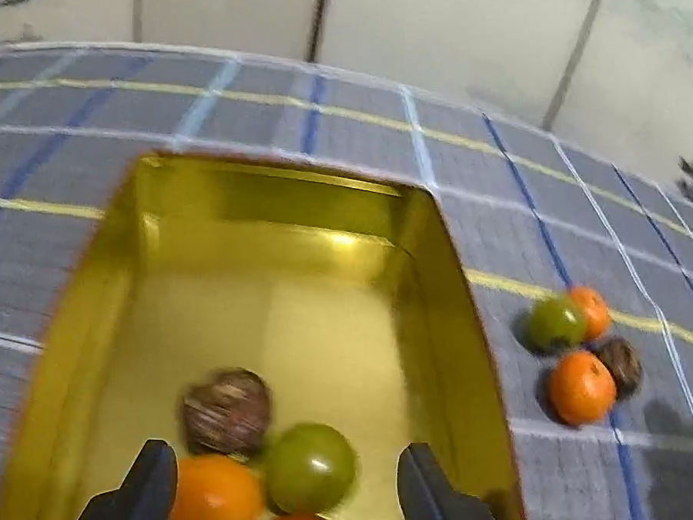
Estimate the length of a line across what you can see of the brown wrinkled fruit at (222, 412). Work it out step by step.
True size ~ 3.6 cm
Edge pixels: (180, 412), (271, 412)
Size in the image = 271 - 180 = 91 px
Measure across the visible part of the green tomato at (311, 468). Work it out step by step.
True size ~ 3.4 cm
Edge pixels: (264, 468), (356, 468)
Size in the image = 356 - 264 = 92 px
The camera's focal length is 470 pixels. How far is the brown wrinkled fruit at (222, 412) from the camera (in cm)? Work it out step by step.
Depth = focal length * true size / size in the image = 470 * 3.6 / 91 = 18.6 cm
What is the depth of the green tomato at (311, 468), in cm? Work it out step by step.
Depth = focal length * true size / size in the image = 470 * 3.4 / 92 = 17.4 cm
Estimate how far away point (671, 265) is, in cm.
36.5
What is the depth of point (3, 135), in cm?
33.7
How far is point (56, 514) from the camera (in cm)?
16.0
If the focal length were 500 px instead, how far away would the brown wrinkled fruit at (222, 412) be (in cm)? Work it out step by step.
Depth = focal length * true size / size in the image = 500 * 3.6 / 91 = 19.8 cm
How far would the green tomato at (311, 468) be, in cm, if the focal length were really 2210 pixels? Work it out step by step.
Depth = focal length * true size / size in the image = 2210 * 3.4 / 92 = 81.7 cm
